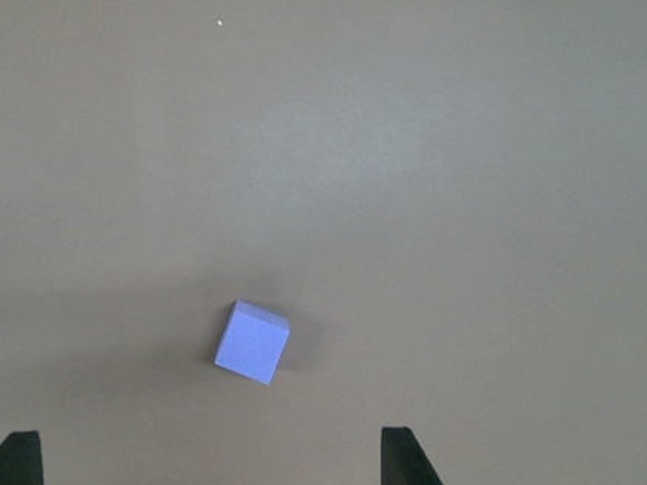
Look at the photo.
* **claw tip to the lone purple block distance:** 0.43 meters
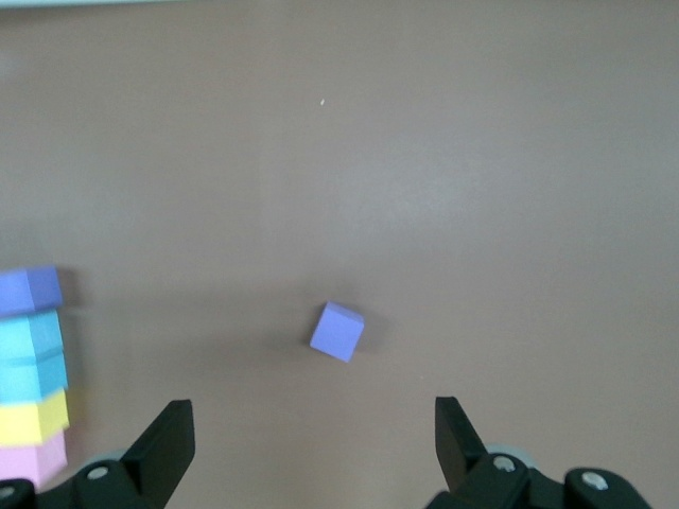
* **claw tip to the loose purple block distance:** 0.42 meters
